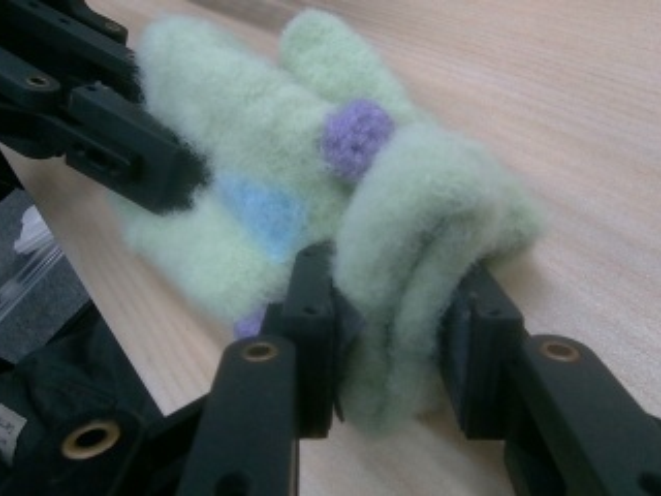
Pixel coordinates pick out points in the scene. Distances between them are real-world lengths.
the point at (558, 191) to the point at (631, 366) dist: 47 millimetres
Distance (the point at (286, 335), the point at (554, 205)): 83 millimetres
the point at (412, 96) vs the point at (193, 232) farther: The point at (412, 96)
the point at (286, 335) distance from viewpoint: 68 millimetres
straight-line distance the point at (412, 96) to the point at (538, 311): 84 millimetres
